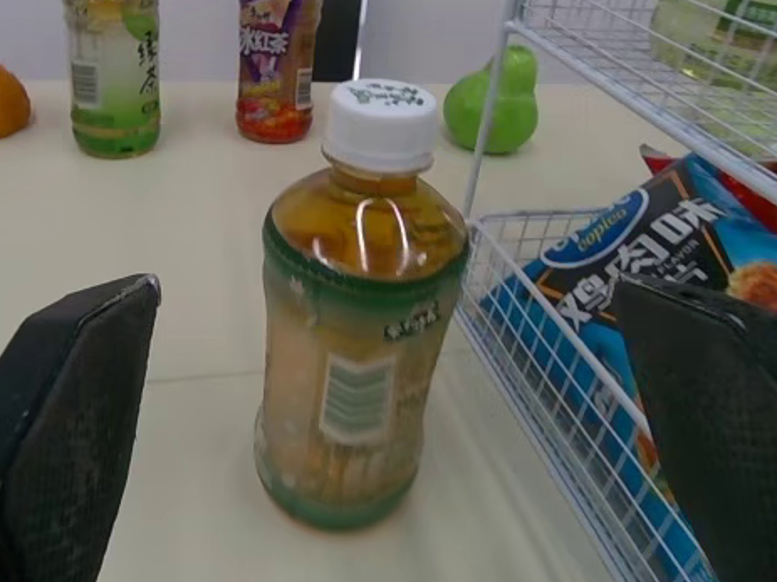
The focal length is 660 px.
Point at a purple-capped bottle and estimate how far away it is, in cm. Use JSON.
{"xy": [276, 37], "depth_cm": 47.6}
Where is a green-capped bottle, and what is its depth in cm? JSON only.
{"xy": [113, 37], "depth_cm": 43.1}
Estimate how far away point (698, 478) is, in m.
0.079
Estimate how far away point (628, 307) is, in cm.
9.7
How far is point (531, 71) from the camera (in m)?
0.509
